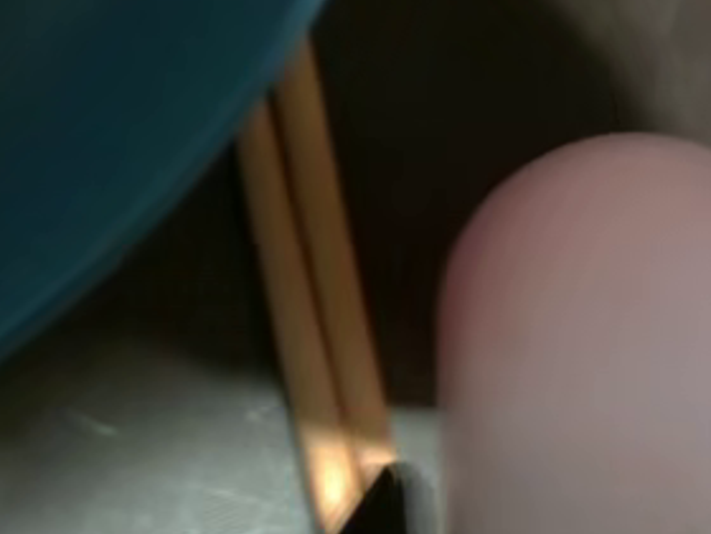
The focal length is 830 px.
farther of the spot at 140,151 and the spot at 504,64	spot at 504,64
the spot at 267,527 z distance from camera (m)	0.14
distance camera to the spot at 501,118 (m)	0.14
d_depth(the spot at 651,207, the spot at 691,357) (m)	0.03
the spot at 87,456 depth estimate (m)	0.13
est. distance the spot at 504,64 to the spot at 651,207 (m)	0.04
